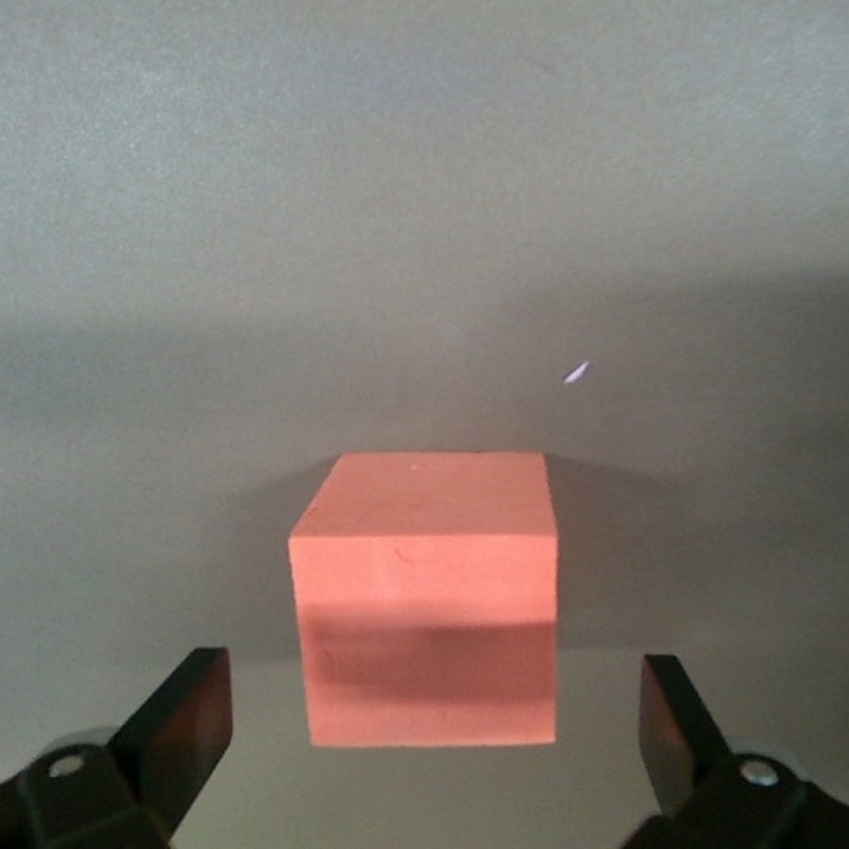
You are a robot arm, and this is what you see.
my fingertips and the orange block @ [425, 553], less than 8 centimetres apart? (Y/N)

Y

